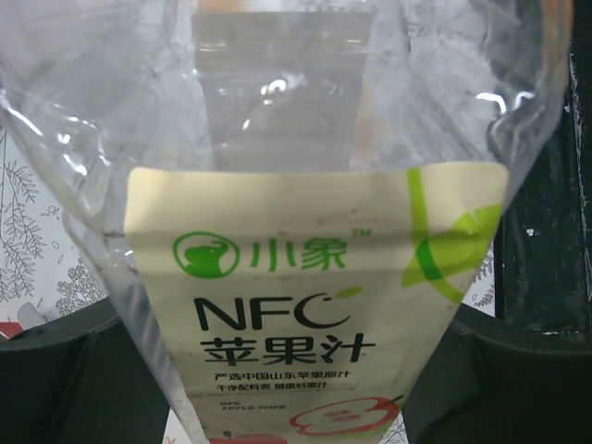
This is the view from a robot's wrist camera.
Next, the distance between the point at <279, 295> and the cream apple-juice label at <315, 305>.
7 mm
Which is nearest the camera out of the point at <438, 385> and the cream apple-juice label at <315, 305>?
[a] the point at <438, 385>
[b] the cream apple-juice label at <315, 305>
[b]
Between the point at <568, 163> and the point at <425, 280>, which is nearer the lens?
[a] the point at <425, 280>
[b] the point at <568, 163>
[a]
